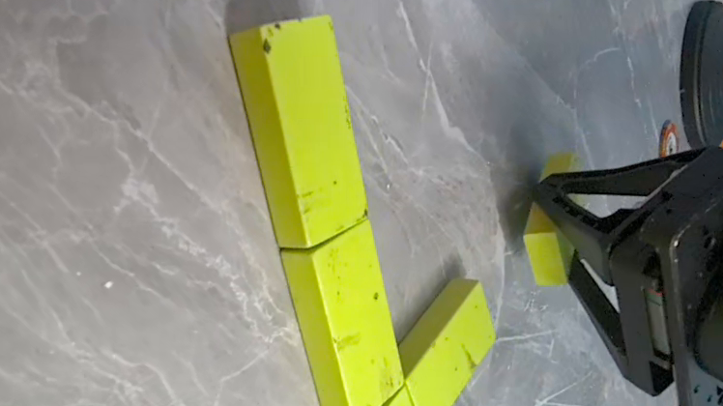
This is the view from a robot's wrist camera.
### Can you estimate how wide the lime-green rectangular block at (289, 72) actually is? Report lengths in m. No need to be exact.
Close to 0.03 meters.

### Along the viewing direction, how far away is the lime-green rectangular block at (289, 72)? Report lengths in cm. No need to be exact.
18 centimeters.

